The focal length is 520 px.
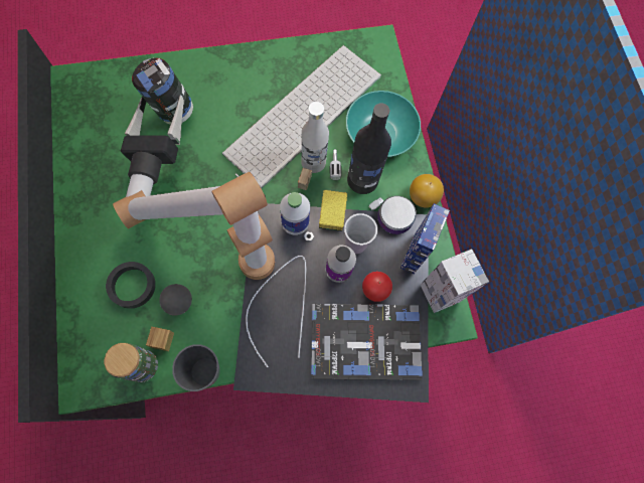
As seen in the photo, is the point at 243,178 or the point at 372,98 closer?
the point at 243,178

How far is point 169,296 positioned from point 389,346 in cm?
47.3

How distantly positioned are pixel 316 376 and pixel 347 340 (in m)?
0.100

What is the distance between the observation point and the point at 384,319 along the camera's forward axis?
1121 mm

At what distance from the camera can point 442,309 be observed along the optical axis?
114.0 centimetres

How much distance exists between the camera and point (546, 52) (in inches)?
44.56

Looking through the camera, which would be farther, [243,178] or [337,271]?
[337,271]

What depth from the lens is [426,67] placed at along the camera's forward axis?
6.866ft

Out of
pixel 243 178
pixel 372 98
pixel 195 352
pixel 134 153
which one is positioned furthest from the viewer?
pixel 372 98

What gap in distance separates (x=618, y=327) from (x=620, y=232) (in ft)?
3.190

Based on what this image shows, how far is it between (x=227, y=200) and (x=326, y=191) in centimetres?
45.0

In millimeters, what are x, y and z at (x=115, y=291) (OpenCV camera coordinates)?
(-452, 109, 1132)

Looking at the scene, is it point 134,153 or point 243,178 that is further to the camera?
point 134,153

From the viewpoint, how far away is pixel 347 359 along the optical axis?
1.091 m

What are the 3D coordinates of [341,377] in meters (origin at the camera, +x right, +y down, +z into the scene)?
(0.041, 0.284, 1.079)

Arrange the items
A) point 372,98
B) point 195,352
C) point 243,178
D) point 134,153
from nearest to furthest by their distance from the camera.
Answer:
point 243,178
point 195,352
point 134,153
point 372,98

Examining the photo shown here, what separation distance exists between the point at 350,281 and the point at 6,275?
4.216 ft

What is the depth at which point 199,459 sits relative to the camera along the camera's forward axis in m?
1.604

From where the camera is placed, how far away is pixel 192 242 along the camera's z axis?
1176 mm

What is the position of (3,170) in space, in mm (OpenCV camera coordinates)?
(-1155, -257, 1880)

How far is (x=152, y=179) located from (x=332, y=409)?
0.957m

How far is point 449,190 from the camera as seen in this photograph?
186.5cm

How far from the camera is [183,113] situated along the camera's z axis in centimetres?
121.4
